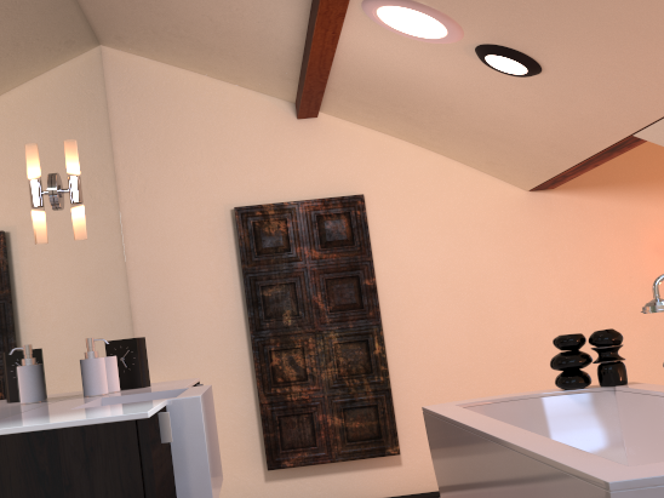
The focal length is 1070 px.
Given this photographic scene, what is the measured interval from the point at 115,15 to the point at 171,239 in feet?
3.73

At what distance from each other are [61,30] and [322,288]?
6.07ft

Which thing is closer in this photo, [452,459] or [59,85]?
[452,459]

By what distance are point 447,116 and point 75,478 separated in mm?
3019

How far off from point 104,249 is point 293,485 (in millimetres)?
1550

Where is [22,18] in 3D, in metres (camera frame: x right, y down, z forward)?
(-0.95, -0.71, 3.29)

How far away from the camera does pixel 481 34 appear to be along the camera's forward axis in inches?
140

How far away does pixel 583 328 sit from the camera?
17.6 feet

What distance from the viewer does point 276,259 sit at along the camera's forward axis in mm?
5243

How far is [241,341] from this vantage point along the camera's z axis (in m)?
5.26

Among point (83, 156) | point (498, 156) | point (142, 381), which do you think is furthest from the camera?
point (498, 156)

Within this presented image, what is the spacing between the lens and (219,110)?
17.6ft

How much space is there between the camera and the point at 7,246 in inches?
105

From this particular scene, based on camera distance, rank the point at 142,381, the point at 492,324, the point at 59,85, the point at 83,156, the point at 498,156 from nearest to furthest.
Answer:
the point at 142,381, the point at 59,85, the point at 83,156, the point at 498,156, the point at 492,324

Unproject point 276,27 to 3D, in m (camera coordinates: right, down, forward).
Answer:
(-0.22, -0.87, 4.21)

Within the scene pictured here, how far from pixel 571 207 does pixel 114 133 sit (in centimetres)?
232

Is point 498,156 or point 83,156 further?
point 498,156

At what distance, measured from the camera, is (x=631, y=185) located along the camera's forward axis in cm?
547

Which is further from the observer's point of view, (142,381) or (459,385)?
(459,385)

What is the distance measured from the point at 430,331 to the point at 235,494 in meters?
1.24

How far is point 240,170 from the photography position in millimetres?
5341

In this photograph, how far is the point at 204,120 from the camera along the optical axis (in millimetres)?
5362

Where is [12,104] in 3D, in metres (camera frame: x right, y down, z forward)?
(-0.88, -0.40, 2.96)
